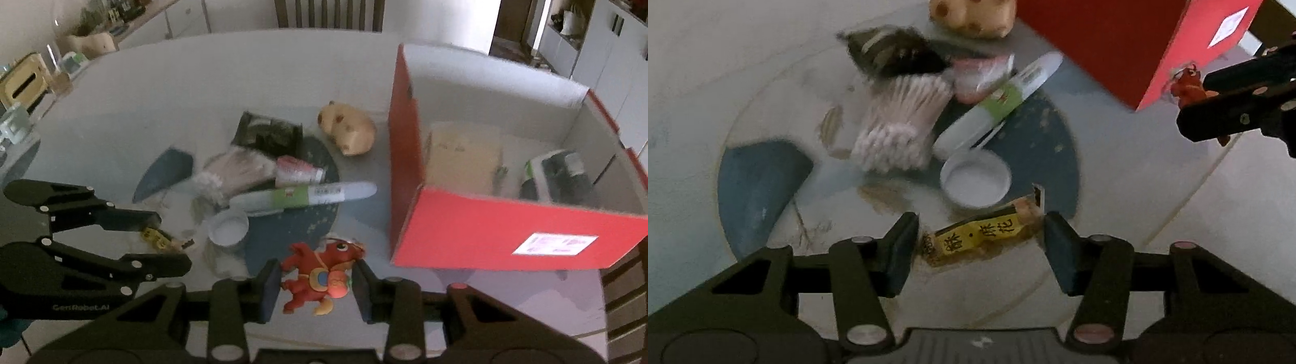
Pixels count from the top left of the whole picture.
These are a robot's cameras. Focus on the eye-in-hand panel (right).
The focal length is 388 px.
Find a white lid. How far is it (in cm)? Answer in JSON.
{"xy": [976, 181], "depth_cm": 22.6}
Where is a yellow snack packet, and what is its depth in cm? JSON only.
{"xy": [980, 239], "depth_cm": 14.7}
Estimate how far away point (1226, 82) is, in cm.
18.7
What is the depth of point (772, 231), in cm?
19.7
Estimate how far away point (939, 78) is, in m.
0.272
